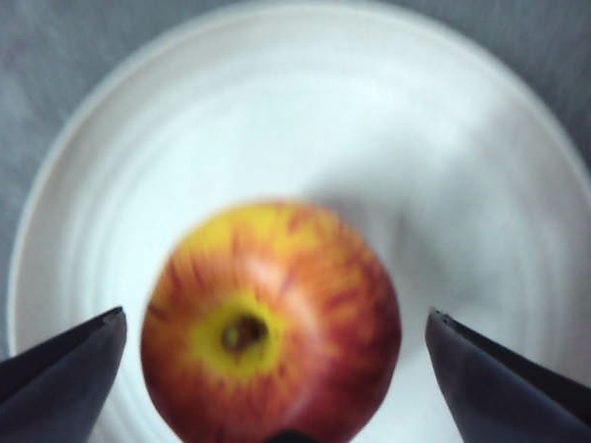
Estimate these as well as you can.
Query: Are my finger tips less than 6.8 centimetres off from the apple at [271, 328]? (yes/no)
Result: Yes.
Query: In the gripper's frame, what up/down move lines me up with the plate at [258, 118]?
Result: 5.3 centimetres up.
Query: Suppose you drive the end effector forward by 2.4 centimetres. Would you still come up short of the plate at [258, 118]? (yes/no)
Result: Yes.
